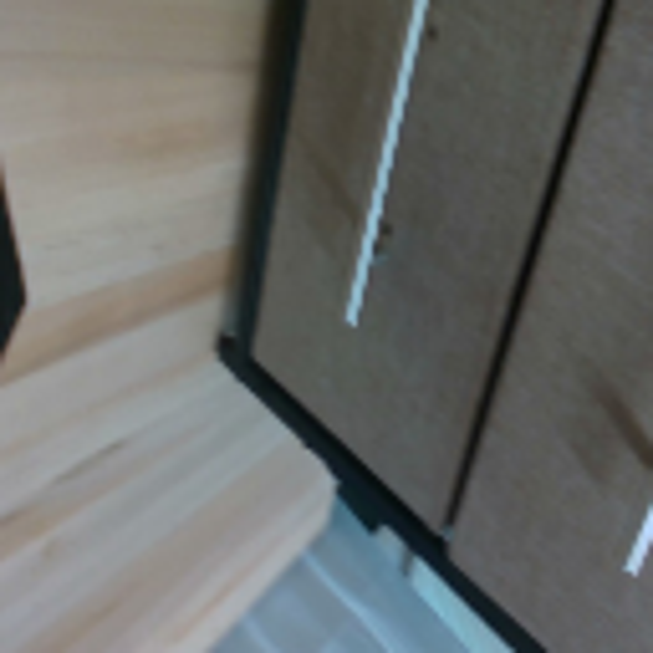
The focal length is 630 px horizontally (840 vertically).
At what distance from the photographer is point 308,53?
0.502 m

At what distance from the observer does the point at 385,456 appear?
52.9cm

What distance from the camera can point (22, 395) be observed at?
0.444 meters

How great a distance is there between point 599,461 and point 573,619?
0.095 metres

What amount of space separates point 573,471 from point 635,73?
0.194m

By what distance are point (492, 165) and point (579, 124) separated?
0.058m

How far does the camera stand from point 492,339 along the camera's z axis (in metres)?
0.445

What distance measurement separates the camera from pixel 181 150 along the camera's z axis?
1.638 ft

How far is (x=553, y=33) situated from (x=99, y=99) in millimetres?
292

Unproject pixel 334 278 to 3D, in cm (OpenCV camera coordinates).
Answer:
(0.6, -2.9, 52.6)

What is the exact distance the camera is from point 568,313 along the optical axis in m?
0.412

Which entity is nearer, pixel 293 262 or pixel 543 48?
pixel 543 48

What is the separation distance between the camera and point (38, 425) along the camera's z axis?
1.527 feet

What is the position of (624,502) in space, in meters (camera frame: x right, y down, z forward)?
(0.194, 0.087, 0.414)

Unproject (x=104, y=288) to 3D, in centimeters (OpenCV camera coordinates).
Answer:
(-16.8, -2.1, 47.9)

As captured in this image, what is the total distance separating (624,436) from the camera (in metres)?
0.406

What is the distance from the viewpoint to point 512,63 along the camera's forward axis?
408mm

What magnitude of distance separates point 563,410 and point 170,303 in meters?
0.323

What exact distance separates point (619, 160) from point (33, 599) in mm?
505

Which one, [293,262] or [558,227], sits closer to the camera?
[558,227]
